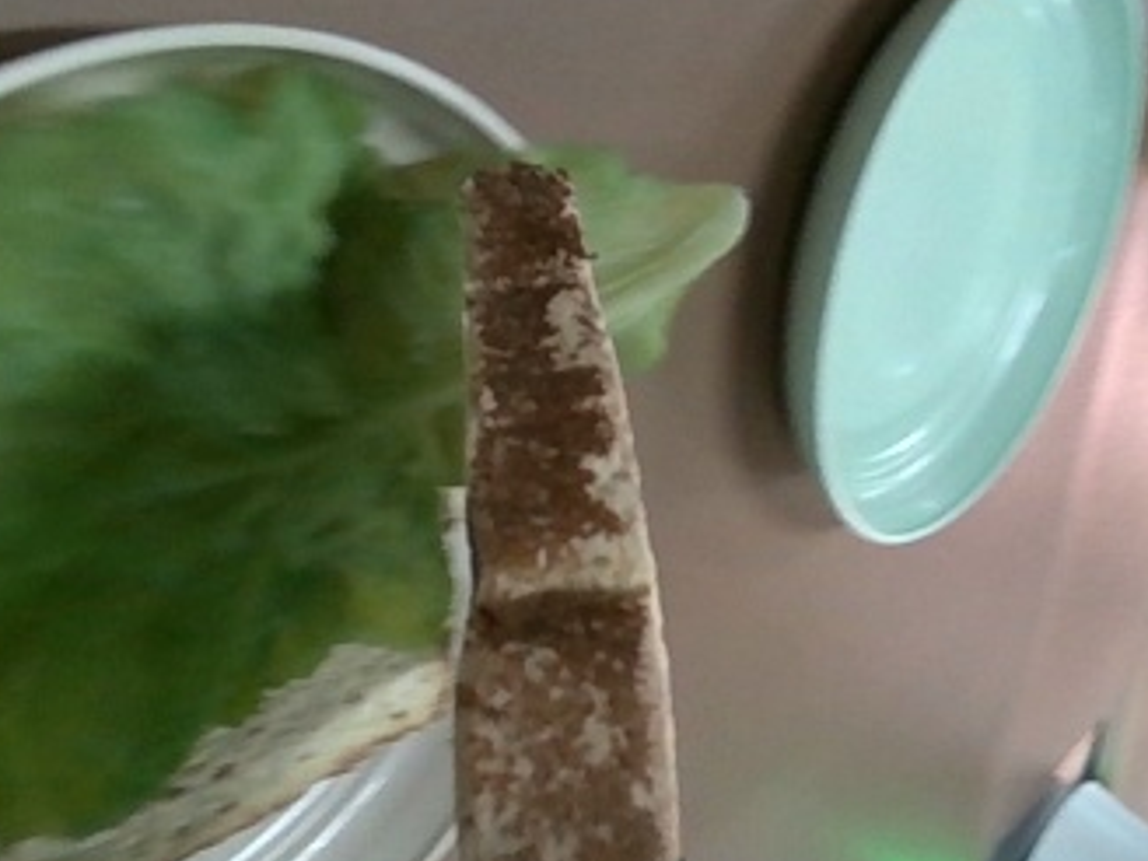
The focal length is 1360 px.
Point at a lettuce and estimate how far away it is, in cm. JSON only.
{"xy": [152, 425], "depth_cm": 20.4}
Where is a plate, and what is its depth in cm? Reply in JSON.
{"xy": [974, 180], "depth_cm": 44.8}
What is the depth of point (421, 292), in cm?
21.7
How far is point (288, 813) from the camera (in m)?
0.287
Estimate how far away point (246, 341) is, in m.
0.212
